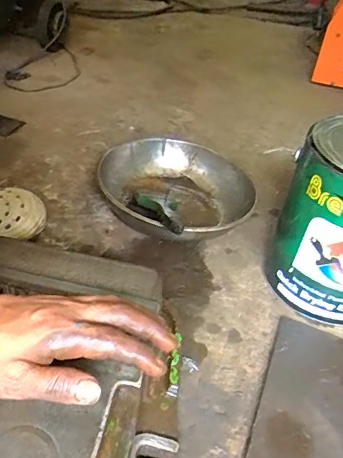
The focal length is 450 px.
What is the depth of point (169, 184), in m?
0.668
